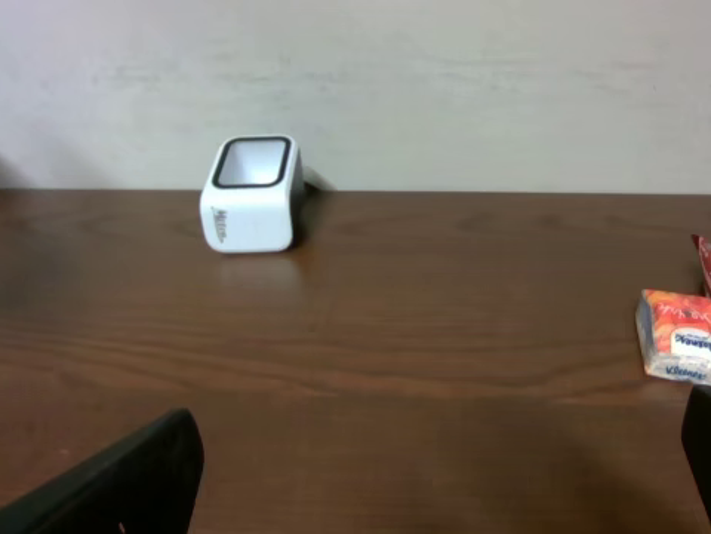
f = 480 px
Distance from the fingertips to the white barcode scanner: 17 inches.
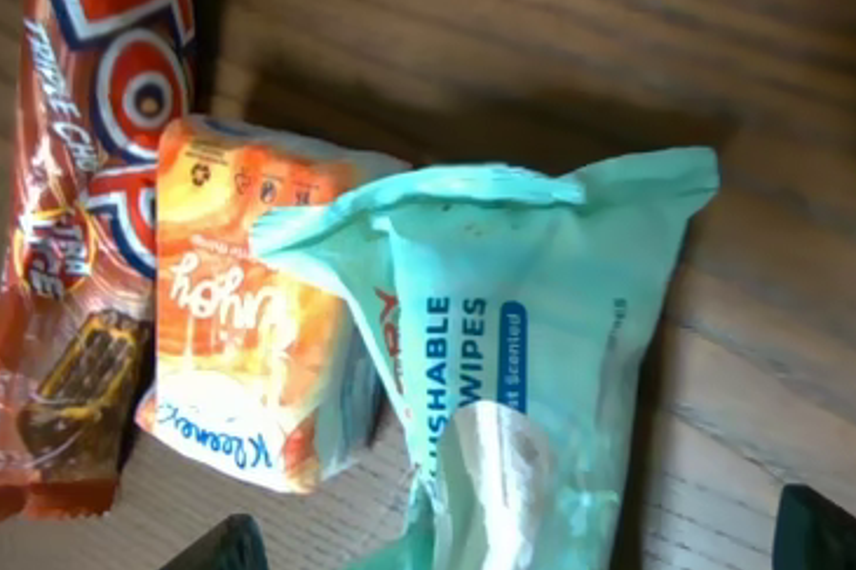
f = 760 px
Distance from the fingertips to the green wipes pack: 2 inches.
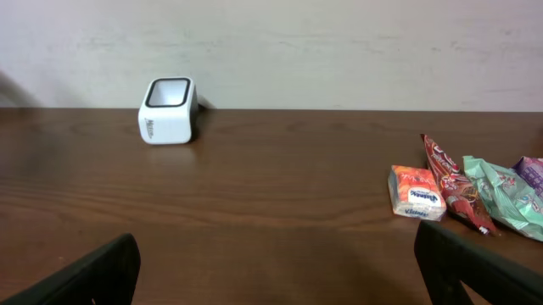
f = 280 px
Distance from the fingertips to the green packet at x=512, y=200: 13 inches.
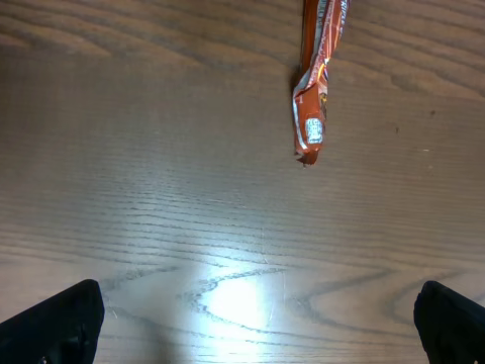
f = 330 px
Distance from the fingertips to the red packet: 9 inches.
